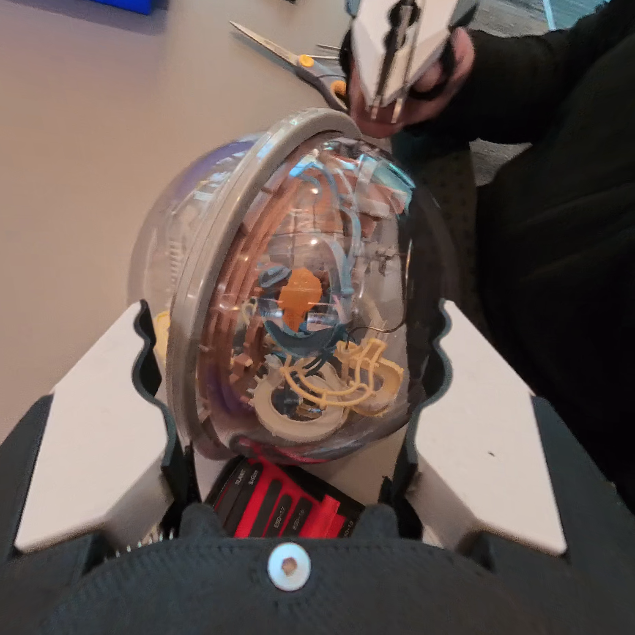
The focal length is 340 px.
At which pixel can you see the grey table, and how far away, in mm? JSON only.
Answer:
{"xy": [18, 144], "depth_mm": 291}

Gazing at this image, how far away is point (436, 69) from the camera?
0.25 m

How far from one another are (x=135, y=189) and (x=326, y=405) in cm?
29.2

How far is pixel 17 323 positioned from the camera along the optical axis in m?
0.25

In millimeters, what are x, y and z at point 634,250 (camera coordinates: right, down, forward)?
(235, -49, 278)

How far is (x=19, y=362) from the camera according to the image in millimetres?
245

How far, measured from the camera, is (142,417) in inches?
2.90

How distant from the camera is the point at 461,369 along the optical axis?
9.5cm

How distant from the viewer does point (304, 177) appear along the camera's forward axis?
154 millimetres

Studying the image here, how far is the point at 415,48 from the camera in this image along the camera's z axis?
218mm

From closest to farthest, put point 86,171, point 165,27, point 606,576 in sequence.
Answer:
point 606,576
point 86,171
point 165,27

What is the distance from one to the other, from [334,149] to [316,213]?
0.04 m

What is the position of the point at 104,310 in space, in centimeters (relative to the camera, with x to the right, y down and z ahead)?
(-18.2, -0.6, 27.5)

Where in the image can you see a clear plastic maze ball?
(294, 298)

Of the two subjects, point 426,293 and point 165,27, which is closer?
point 426,293

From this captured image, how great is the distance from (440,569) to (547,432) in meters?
0.04

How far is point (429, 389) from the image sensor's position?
105 mm

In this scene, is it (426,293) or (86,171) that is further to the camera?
(86,171)

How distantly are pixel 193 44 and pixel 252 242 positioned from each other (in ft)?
1.27
